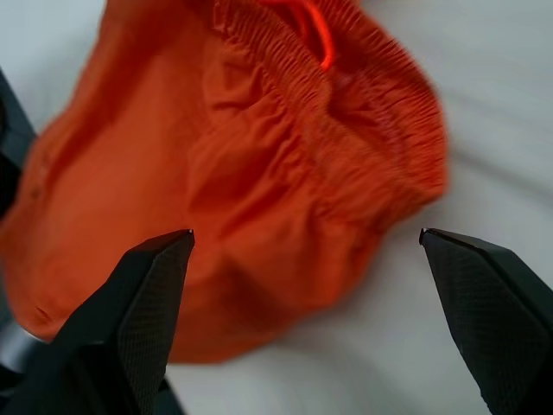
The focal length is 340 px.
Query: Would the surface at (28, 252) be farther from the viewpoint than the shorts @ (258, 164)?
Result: yes
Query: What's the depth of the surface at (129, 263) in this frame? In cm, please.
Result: about 7.5 centimeters
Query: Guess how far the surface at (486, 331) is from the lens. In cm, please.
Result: about 7.4 centimeters
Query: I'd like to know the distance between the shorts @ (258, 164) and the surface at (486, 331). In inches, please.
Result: about 3.3 inches
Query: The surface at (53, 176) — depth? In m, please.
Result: about 0.195 meters
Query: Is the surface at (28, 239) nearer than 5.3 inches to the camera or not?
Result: no
